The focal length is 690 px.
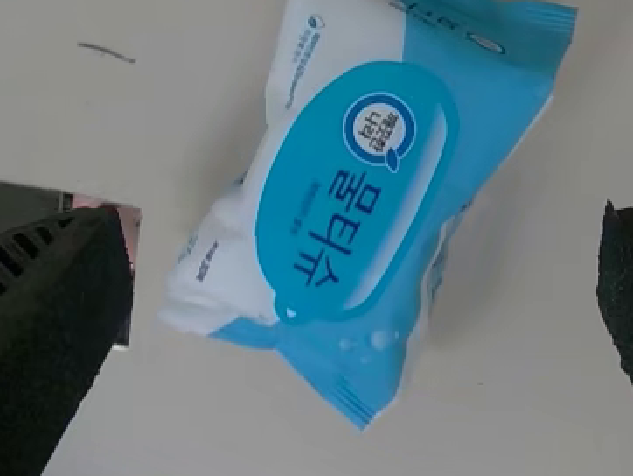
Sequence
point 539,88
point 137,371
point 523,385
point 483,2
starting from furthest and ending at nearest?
point 137,371, point 523,385, point 483,2, point 539,88

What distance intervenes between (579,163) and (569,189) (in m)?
0.010

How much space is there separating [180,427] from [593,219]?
183 millimetres

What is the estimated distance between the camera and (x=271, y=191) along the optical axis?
0.204 metres

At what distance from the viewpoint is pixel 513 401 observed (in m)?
0.259

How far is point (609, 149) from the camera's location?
0.230 meters

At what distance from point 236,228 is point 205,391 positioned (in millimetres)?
101

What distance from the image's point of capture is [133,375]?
29.4 centimetres

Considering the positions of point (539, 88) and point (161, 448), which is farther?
point (161, 448)

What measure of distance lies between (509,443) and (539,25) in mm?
157

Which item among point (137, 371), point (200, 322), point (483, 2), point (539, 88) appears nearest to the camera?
point (539, 88)

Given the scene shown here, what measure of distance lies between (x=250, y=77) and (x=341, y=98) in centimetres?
7.1

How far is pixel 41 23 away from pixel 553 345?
22.8 cm

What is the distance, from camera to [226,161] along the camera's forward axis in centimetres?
26.4

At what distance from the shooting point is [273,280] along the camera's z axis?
8.27 inches

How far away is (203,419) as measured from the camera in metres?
0.291

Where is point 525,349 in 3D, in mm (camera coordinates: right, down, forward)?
(78, 42, 253)

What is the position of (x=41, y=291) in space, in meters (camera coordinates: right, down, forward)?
(-0.035, 0.007, 0.095)

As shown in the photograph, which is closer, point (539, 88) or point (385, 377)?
point (539, 88)

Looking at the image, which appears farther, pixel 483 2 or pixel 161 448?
pixel 161 448

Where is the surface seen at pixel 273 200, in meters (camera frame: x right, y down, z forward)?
(-0.012, -0.011, 0.204)

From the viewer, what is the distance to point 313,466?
28.5 cm

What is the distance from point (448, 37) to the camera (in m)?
0.189
